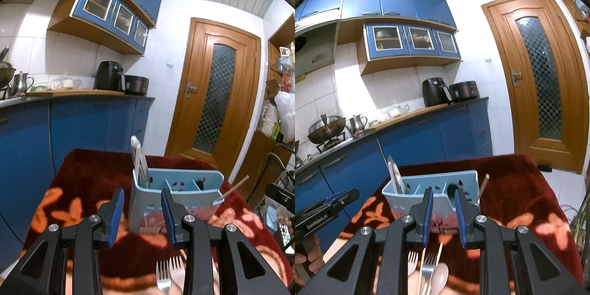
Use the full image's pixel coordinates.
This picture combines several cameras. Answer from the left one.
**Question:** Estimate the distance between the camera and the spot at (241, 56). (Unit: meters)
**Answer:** 1.022 metres

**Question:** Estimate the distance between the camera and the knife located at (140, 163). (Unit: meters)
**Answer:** 0.232 metres

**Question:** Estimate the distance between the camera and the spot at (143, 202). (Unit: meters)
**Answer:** 0.198 metres

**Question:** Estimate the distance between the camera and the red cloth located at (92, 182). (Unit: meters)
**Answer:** 0.335 metres

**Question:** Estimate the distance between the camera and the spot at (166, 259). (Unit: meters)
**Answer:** 0.177 metres

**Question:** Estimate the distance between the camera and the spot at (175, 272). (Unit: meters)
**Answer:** 0.155 metres

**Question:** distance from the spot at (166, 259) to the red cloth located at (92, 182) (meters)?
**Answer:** 0.255 metres

